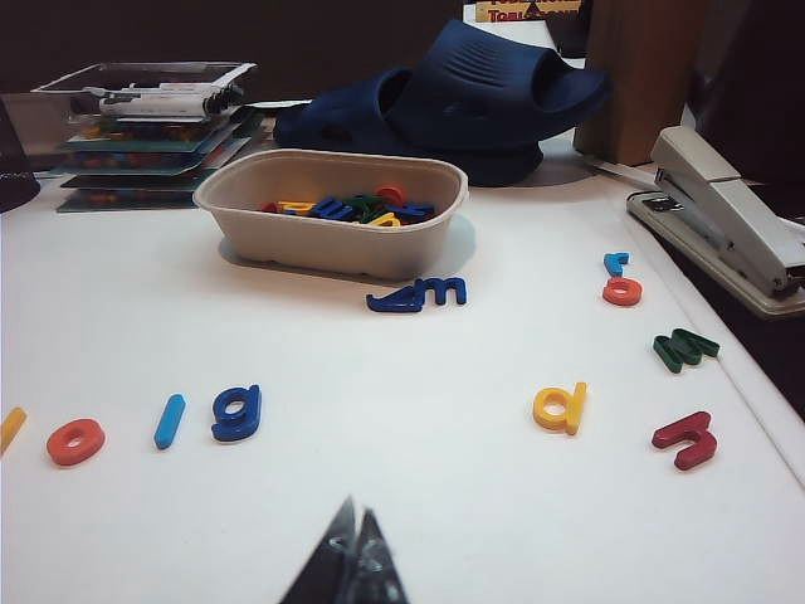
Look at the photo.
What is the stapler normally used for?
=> It is used to fasten sheets of paper together with metal staples.
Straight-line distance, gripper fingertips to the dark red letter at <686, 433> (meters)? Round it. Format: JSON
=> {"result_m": 0.22}
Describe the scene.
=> Colourful plastic letters are scattered on a white table, with more of them in a beige tub towards the back. Behind the tub are dark blue slip-on sandals and a stack of packs with a clear box of pens on top. A stapler sits on the right, and the dark tips of a gripper show at the bottom.
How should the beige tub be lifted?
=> Grip it by its sides or rim and keep it level so that nothing inside spills out.
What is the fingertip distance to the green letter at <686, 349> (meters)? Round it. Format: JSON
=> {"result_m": 0.27}
